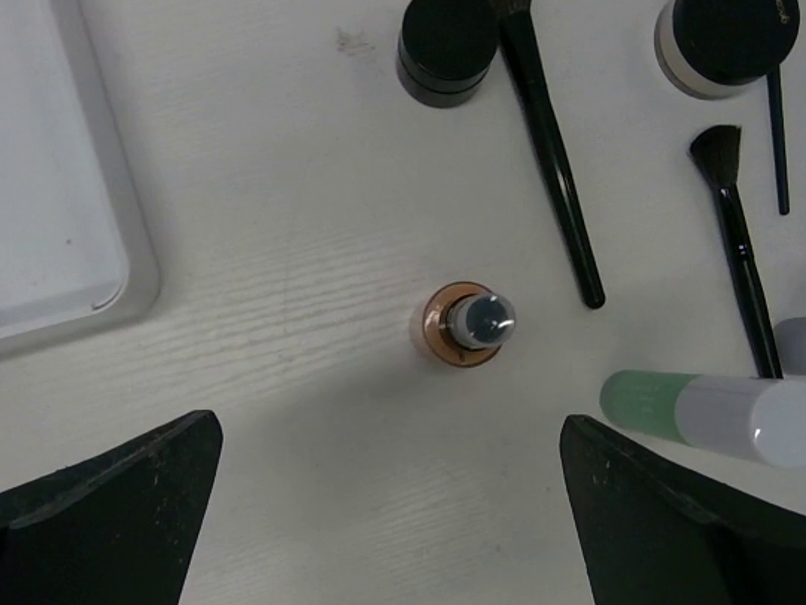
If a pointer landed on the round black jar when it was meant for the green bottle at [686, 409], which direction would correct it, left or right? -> right
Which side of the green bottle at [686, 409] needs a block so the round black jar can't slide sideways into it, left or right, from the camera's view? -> left
